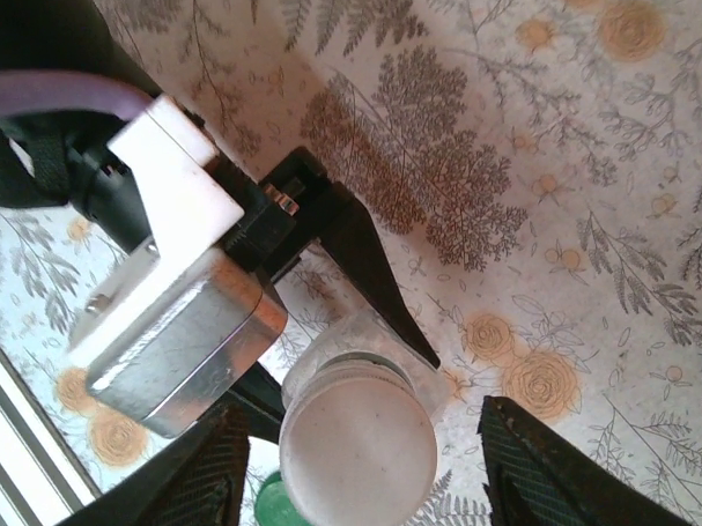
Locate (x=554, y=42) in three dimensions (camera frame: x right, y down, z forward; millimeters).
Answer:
(124, -134, 273)

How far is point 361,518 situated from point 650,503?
2.53 inches

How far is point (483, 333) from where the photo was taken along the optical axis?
269mm

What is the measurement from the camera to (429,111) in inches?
10.95

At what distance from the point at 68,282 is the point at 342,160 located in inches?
7.75

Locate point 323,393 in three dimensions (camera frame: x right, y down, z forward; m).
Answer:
(-0.007, 0.031, 0.105)

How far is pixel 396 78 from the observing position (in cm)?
28.1

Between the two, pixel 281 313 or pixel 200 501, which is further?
pixel 281 313

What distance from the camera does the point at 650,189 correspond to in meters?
0.26

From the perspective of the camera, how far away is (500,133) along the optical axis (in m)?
0.27

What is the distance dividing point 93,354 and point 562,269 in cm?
24.9

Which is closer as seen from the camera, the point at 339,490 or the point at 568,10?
the point at 339,490

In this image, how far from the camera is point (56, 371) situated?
11.56 inches

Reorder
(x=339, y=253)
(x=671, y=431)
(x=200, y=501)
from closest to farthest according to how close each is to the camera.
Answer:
(x=200, y=501) < (x=339, y=253) < (x=671, y=431)

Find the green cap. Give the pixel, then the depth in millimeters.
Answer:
[279, 512], 268 millimeters

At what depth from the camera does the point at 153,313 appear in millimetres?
96

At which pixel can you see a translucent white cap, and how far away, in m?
(356,452), 0.102 m

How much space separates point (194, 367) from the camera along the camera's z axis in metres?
0.10

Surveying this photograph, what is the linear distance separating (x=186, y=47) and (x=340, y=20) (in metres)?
0.10
